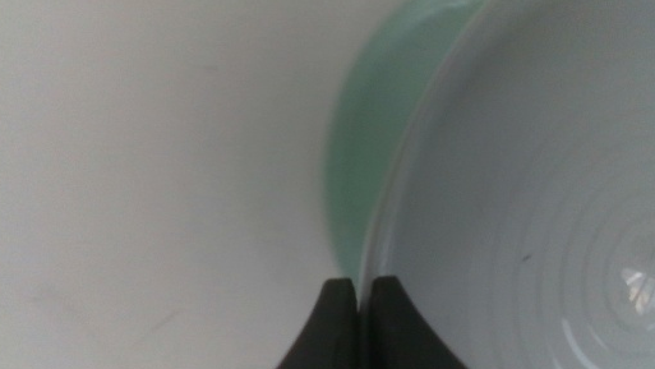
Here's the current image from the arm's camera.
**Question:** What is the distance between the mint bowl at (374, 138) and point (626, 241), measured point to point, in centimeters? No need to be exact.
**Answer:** They're about 12 cm apart.

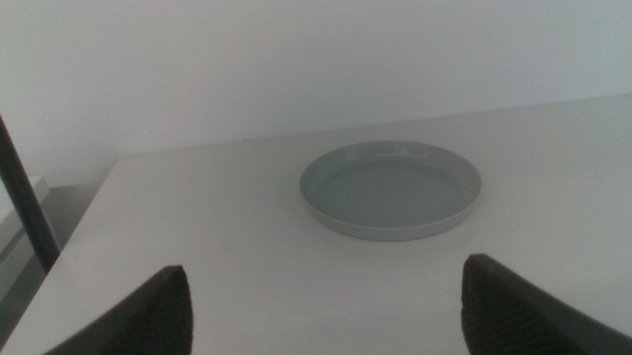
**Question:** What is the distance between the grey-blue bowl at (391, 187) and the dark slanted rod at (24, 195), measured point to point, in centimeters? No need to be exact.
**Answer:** They're about 35 cm apart.

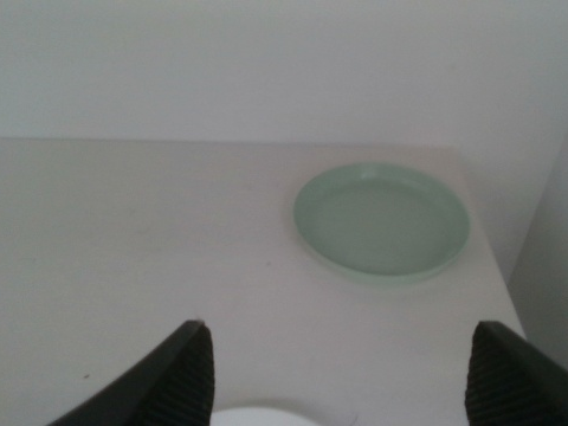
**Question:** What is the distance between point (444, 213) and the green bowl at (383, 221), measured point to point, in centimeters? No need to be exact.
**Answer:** They're about 7 cm apart.

